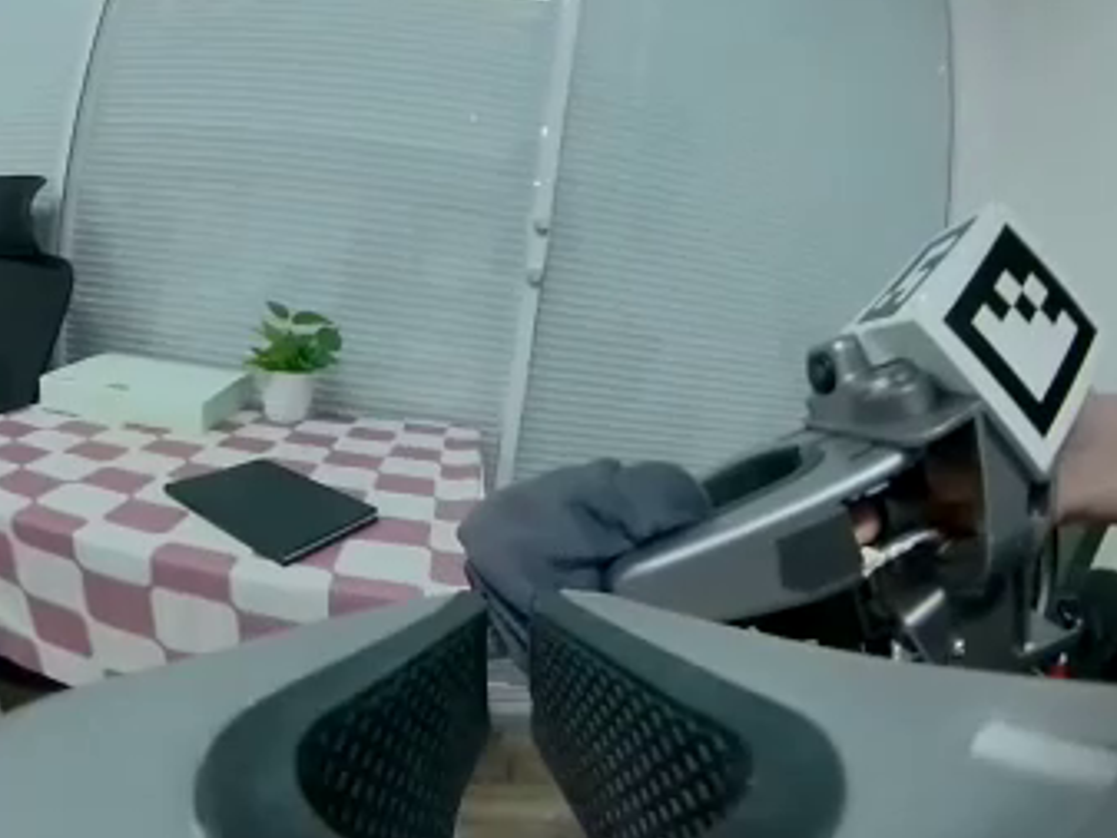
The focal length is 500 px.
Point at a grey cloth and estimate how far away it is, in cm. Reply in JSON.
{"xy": [561, 528], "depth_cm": 14.9}
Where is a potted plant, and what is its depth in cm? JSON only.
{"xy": [296, 346], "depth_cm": 87.8}
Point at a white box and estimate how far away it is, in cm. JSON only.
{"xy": [104, 389], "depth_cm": 69.3}
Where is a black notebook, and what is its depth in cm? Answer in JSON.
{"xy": [266, 505], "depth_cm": 52.8}
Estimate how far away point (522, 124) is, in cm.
98.8
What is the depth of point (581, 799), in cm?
8.1
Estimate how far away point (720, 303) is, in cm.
106.3
